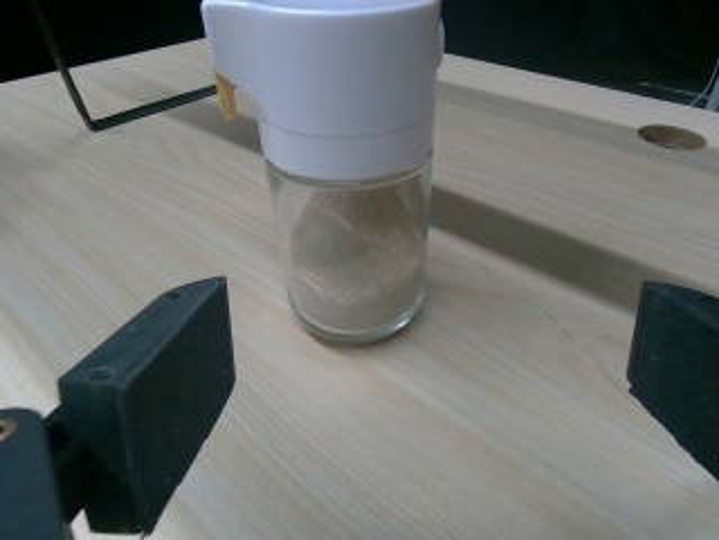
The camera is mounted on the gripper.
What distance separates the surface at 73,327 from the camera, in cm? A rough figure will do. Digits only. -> 26
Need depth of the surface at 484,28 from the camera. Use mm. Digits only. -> 2029
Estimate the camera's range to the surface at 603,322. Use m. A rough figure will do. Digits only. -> 0.24
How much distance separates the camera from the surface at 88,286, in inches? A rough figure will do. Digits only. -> 11
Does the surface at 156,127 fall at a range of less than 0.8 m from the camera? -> yes
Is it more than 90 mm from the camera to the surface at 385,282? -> yes
